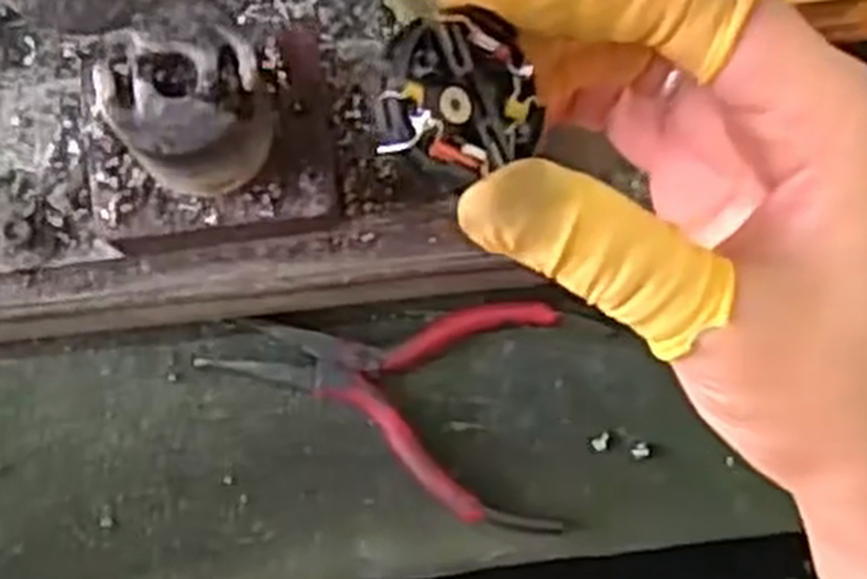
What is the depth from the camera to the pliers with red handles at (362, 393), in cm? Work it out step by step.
Opposite edges: (243, 321), (561, 314)
Physical size parallel to the image plane: about 10.0 cm
Apparent size = sqrt((561 - 243)^2 + (321 - 314)^2) = 318 px
Focal length: about 1090 px
Distance = focal length * physical size / apparent size = 1090 * 10.0 / 318 = 34.3 cm
